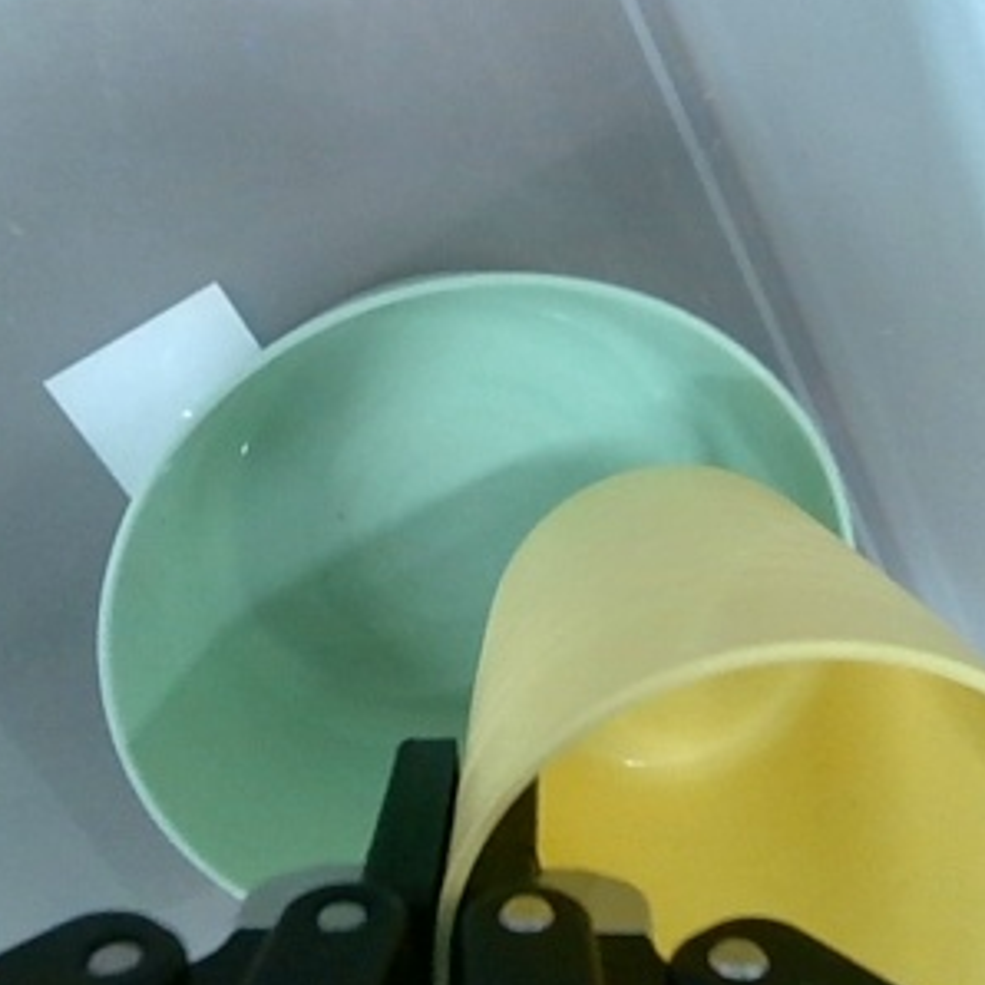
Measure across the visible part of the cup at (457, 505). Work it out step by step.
True size ≈ 11.8 cm
Edges: (112, 739), (715, 332)
Size in pixels = √((715 - 112)² + (739 - 332)²) = 728 px
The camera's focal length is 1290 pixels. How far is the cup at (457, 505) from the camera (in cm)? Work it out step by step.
Distance from the camera = focal length × true size / size in pixels = 1290 × 11.8 / 728 = 20.9 cm
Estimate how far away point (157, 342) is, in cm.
22.9
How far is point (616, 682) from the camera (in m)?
0.13
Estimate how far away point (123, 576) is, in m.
0.20
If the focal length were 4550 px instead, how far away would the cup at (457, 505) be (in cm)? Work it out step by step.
Distance from the camera = focal length × true size / size in pixels = 4550 × 11.8 / 728 = 73.8 cm
